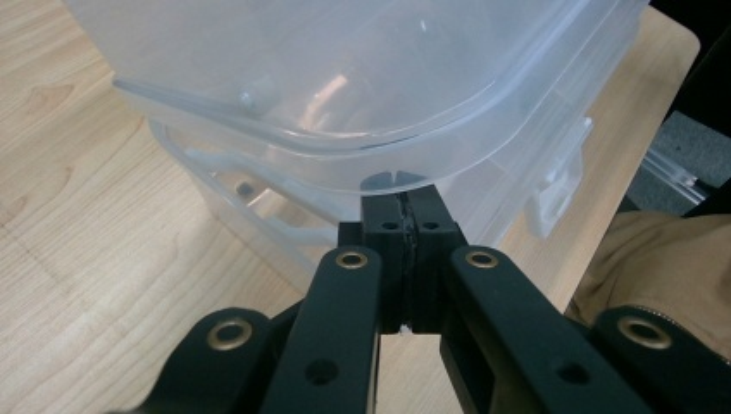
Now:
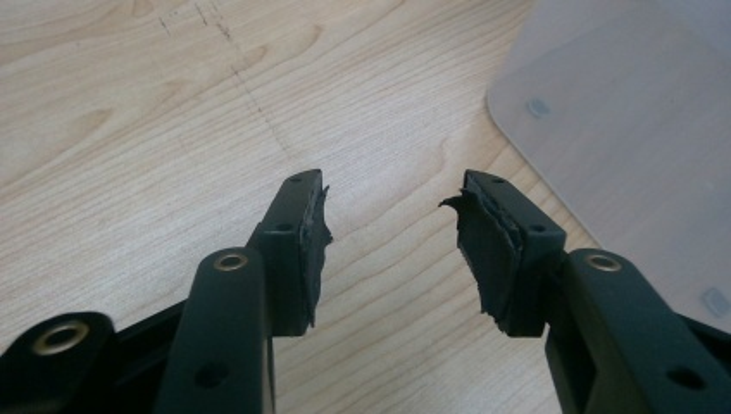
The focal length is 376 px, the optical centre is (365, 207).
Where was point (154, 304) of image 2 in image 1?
out of view
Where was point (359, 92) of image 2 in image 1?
[108, 214]
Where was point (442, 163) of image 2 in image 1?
[176, 252]
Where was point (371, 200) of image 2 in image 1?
[125, 295]
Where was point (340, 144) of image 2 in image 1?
[97, 259]
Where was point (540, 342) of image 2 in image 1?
hidden
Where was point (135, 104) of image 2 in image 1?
out of view
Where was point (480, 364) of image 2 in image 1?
hidden
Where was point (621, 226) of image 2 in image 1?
[300, 263]
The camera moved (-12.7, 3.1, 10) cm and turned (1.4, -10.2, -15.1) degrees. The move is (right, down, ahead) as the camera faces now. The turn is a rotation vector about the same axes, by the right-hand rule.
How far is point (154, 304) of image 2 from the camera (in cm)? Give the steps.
In image 1: out of view, so can't triangulate
Depth by eye: about 14.7 cm
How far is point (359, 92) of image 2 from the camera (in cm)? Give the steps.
In image 1: (108, 214)
Lens distortion: small
With the camera's turn undone = (108, 214) rotated by (-1.4, 10.2, 15.1) degrees = (201, 169)
Shift in x = 201 - 359 = -158 px
Pixels from centre = 201 - 365 = -164 px
Depth = (focal length * move right - pixels from centre * move ahead) / shift = (376 * (-12.7) - (-164) * 10) / (-158) = (-4775.2 - (-1640)) / (-158) = -3135.2 / (-158) = 19.8 cm
